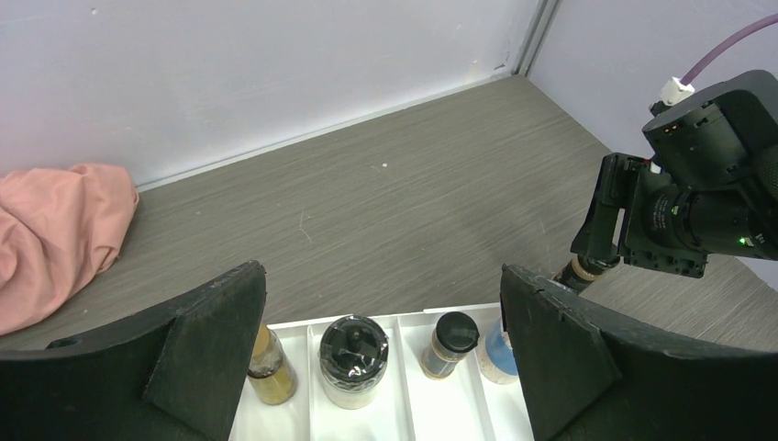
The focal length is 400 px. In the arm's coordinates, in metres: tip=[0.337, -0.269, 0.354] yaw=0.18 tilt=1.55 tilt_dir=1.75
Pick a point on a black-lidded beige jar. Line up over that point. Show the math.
Black-lidded beige jar: at (353, 349)
Where the gripper would land: below the image
Gap right in the image ~ -0.007 m
Gap up in the image ~ 0.052 m
Image right, in the arm's axes = (cos(yaw), sin(yaw)) = (cos(0.18), sin(0.18)) = (0.984, 0.179)
Image up, in the arm's axes = (-sin(yaw), cos(yaw)) = (-0.179, 0.984)
Move = gap right * image right + gap up * image up = -0.007 * (0.984, 0.179) + 0.052 * (-0.179, 0.984) = (-0.016, 0.050) m
Goal = tip + move = (0.337, -0.269) + (-0.016, 0.050) = (0.321, -0.219) m
Distance to move = sqrt((-0.016)**2 + 0.050**2) = 0.052 m
Lined up to begin with (within 0.02 m)? 0.052 >= 0.02, so no
